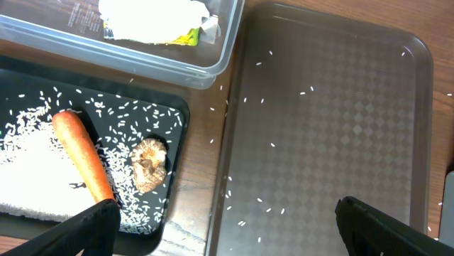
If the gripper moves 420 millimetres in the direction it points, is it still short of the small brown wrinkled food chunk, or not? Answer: no
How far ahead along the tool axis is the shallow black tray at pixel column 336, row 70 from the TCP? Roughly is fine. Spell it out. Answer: two hundred seventy-four millimetres
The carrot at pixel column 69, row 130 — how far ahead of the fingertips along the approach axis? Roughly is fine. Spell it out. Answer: one hundred sixty-five millimetres
